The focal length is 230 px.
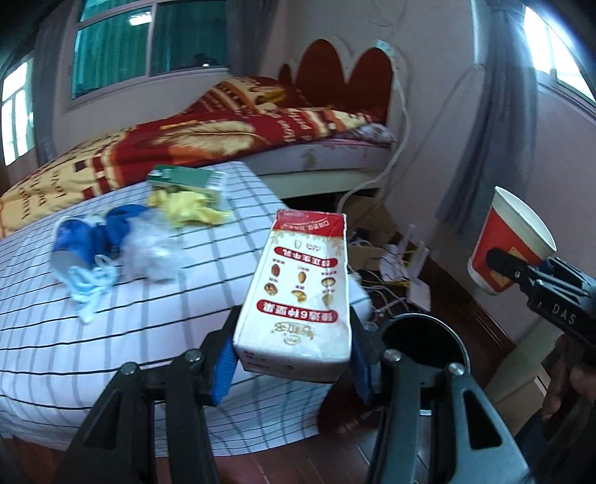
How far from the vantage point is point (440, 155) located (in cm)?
70.5

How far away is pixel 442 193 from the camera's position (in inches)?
29.55

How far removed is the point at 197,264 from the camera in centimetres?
24.9

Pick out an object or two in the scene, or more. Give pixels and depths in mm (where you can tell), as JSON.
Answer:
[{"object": "slightly glossy printed cardboard carton", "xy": [298, 294], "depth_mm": 110}, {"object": "checked tablecloth", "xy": [112, 335], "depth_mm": 160}, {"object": "floor", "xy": [476, 349]}]

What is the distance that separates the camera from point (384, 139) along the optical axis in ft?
2.632

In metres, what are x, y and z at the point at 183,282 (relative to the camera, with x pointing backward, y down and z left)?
(-0.226, 0.031, 0.118)

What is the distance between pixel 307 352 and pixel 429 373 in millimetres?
50

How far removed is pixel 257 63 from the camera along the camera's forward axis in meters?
1.476

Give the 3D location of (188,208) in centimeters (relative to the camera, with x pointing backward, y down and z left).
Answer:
(-28.5, -6.2, 14.1)

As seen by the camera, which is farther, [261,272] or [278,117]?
[278,117]

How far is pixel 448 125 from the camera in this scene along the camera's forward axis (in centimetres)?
61.7

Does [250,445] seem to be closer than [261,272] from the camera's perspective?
No

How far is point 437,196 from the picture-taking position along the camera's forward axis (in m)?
0.777

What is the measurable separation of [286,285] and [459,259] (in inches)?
36.51

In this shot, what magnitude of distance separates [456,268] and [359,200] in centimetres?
53.9

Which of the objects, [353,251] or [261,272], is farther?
[353,251]

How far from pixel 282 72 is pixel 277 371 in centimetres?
216.5

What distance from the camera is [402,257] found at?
960 millimetres
